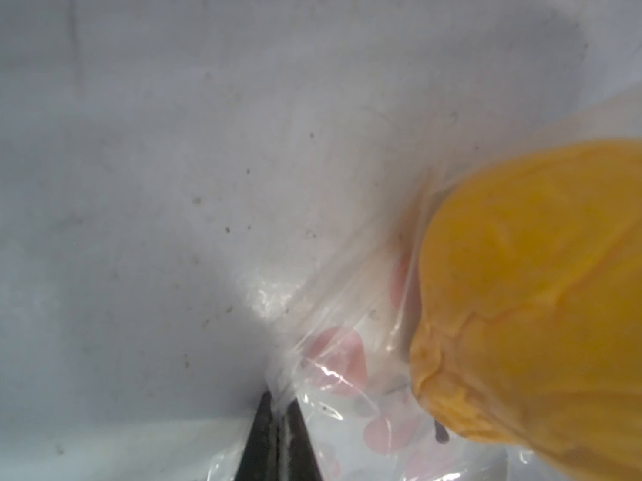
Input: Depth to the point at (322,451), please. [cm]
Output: 11.1 centimetres
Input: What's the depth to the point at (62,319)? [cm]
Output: 5.5 centimetres
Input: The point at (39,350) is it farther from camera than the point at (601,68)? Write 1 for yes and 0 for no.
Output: 0
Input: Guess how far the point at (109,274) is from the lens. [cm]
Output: 5.6 centimetres
